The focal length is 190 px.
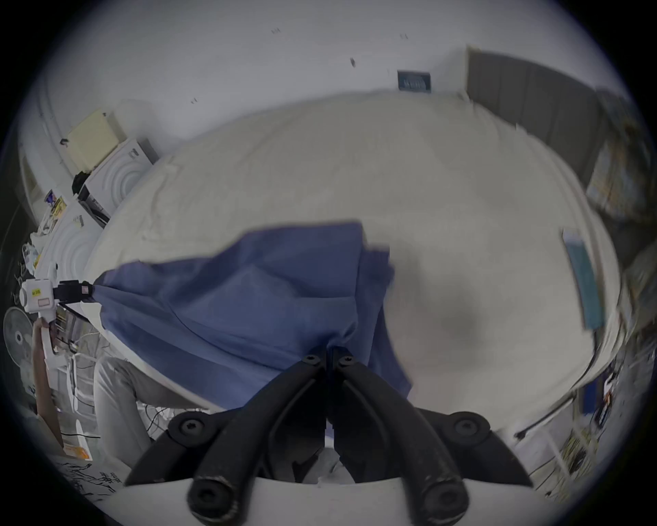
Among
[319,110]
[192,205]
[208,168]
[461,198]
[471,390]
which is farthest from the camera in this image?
[319,110]

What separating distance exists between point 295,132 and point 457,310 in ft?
1.713

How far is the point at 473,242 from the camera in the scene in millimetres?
182

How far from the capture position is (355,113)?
0.449 meters

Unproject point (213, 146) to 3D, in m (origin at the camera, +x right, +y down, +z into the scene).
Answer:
(-0.435, -0.442, 0.565)

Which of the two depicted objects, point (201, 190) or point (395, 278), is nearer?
point (395, 278)

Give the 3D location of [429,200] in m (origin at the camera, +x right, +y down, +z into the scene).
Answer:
(0.133, -0.083, 0.225)

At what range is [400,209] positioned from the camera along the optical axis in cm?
22.7

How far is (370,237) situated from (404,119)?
15.77 inches

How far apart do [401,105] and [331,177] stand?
0.467 meters

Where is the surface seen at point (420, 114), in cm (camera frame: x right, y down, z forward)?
(25.3, -41.0, 39.6)

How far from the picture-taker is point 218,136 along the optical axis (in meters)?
0.655

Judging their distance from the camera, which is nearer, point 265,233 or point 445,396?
point 445,396

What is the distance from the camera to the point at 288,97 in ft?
2.598

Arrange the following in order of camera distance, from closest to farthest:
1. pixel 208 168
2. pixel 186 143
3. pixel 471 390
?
pixel 471 390, pixel 208 168, pixel 186 143

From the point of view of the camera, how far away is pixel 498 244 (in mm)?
172

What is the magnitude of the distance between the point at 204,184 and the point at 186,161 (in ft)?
1.218

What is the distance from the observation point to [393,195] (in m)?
0.241

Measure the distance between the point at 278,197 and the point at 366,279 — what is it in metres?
0.195

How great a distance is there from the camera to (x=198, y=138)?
80.8cm

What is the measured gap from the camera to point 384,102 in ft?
1.641

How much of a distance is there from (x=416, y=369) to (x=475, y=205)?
0.717ft

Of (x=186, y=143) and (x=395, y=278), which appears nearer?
(x=395, y=278)
